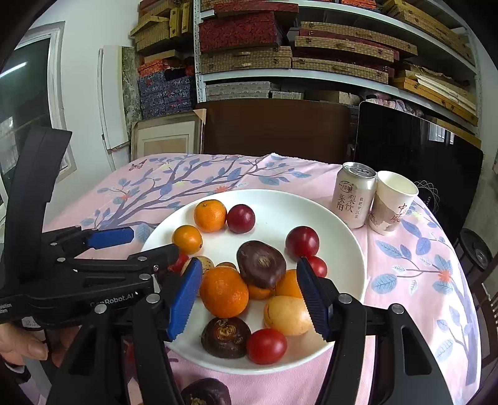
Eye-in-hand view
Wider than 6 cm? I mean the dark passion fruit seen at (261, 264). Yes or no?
No
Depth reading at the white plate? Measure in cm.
Approximately 28.8 cm.
